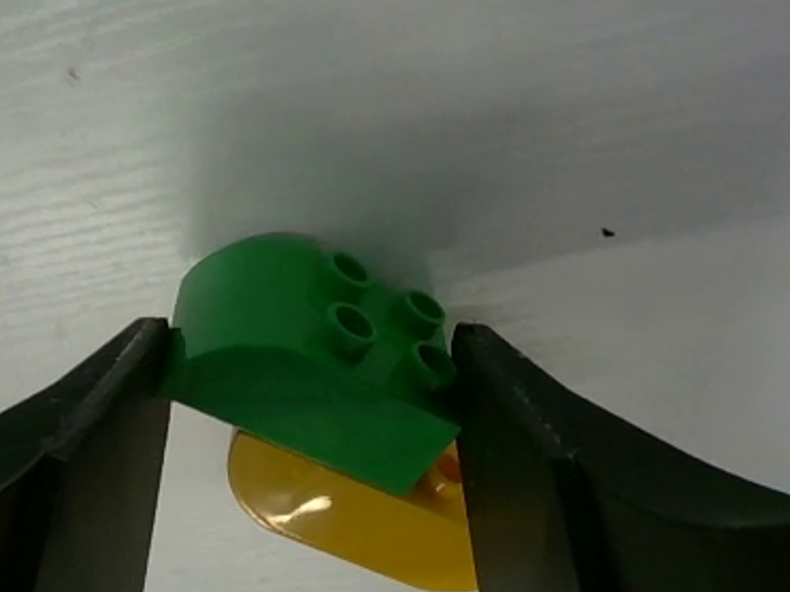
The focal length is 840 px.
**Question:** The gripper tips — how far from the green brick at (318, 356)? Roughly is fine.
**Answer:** 0.02 metres.

